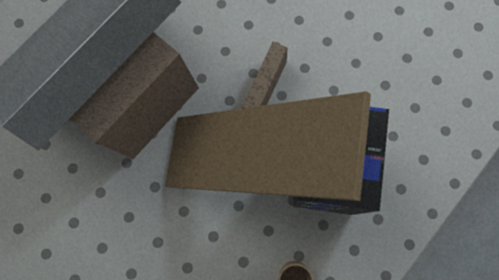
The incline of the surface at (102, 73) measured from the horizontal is 45 deg.
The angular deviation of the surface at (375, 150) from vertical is 90 deg.
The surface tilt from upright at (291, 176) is 44 deg.
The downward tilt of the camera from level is 79 deg.
